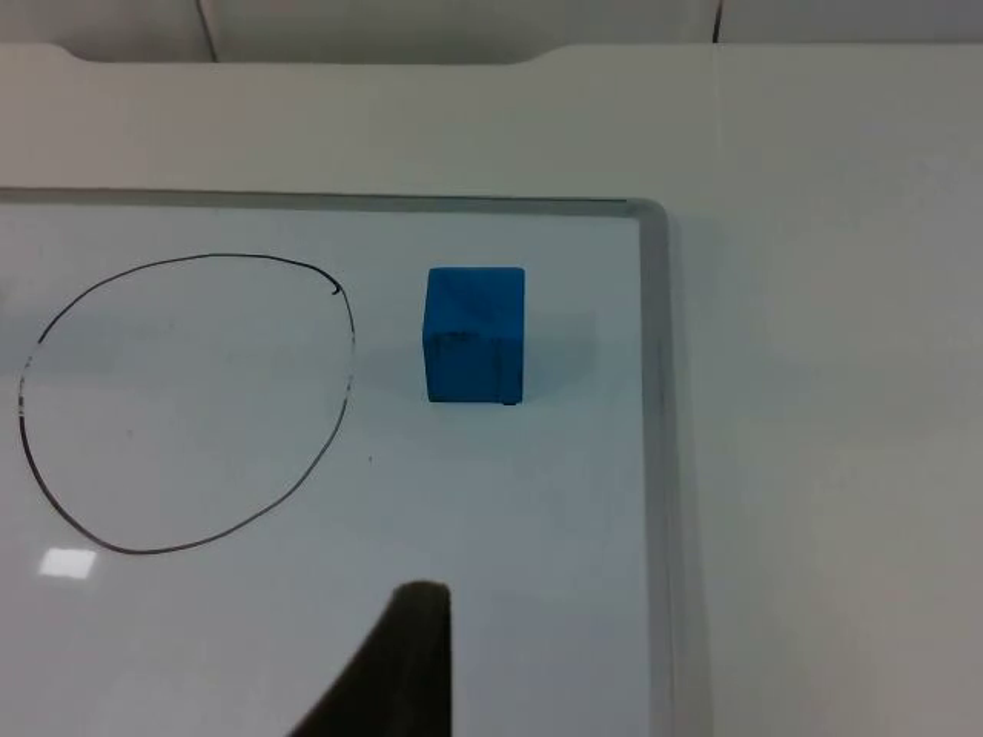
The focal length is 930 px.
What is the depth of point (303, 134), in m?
0.656
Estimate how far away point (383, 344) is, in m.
0.516
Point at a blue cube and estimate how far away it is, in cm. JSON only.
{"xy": [473, 337], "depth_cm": 44.7}
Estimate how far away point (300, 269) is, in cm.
56.0
